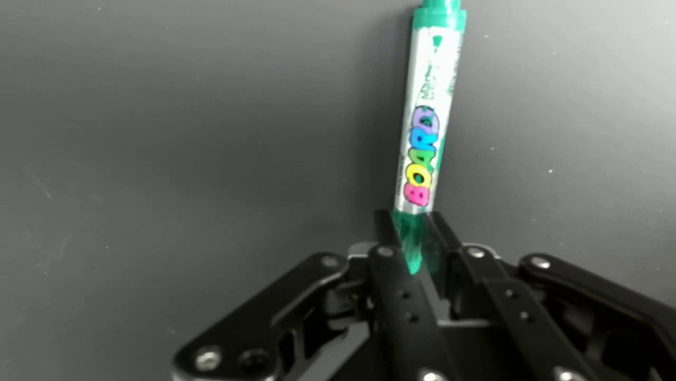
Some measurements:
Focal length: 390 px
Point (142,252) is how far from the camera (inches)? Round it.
8 inches
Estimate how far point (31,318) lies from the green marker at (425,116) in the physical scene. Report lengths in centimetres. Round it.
23 centimetres
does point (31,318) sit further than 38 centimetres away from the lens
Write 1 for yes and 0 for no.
0
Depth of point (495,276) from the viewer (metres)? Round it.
0.11 metres
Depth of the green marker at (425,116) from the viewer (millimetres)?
153 millimetres
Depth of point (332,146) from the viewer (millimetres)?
178 millimetres
